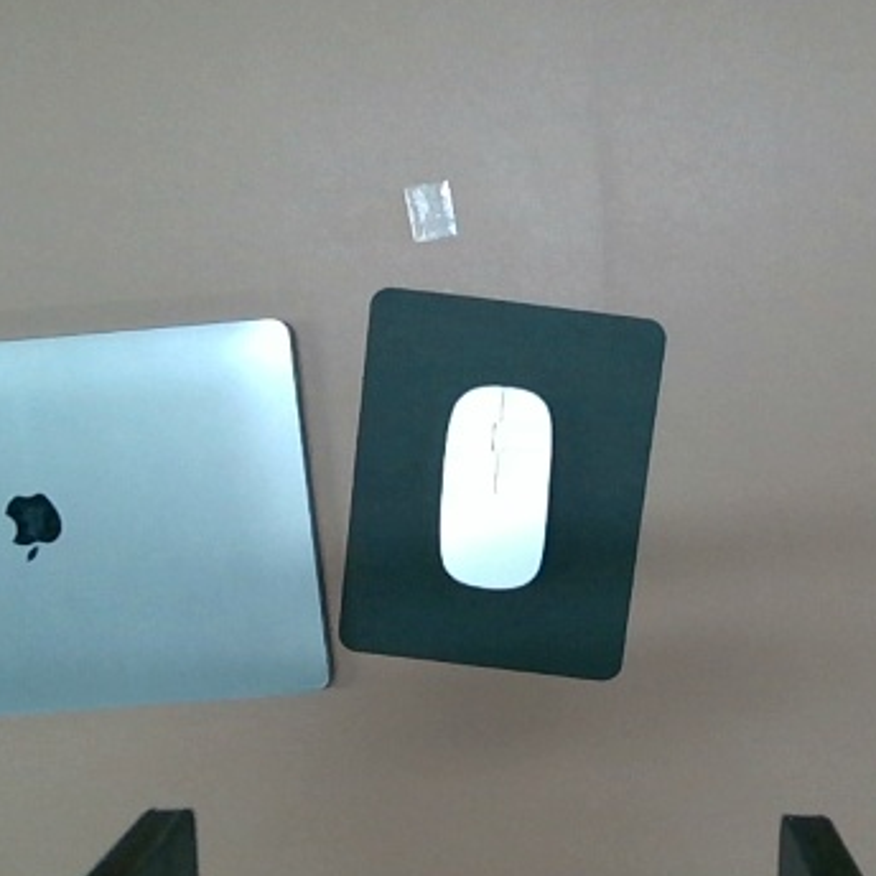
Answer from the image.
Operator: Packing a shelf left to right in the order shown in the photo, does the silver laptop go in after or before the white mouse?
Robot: Before
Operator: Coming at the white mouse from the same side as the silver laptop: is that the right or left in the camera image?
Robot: Left
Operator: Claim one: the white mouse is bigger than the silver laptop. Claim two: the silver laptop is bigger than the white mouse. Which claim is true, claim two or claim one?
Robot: Claim two
